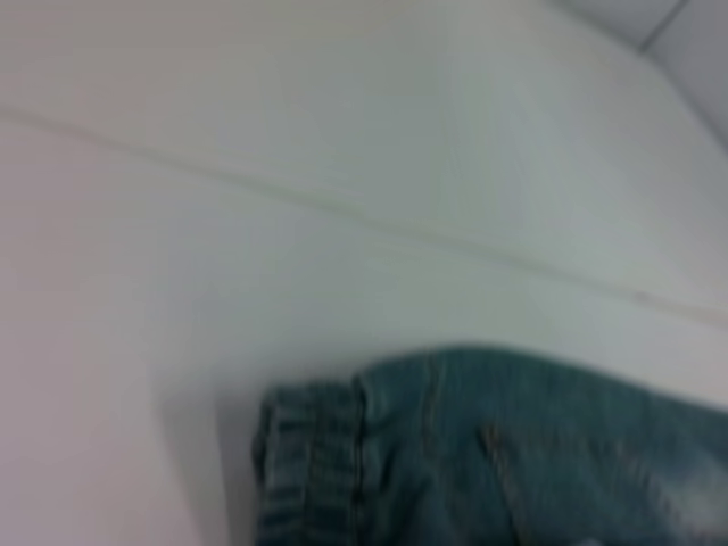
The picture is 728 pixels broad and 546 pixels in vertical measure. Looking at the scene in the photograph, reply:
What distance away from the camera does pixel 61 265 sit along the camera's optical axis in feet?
0.85

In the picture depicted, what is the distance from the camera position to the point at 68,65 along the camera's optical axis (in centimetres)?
33.3

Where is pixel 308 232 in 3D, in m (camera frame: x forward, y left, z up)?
(0.351, 0.024, 0.022)

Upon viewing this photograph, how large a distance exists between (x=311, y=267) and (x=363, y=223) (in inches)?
2.34

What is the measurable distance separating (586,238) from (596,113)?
0.27 metres

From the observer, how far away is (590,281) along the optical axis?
0.49 m

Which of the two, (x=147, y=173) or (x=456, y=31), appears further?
(x=456, y=31)

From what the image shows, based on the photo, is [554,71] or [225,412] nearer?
[225,412]

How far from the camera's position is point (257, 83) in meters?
0.41

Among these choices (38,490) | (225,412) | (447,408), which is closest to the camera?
(38,490)

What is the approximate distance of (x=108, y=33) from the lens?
1.200 ft

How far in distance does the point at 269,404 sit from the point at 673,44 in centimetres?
107.5

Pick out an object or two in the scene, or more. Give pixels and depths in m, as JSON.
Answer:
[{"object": "waistband", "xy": [314, 454], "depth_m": 0.243}]

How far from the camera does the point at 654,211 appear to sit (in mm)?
645

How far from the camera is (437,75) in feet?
1.88

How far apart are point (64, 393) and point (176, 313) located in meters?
0.06

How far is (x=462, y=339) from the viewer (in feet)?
1.19

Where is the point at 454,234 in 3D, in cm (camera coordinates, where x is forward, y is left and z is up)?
(42.7, -6.1, 2.5)
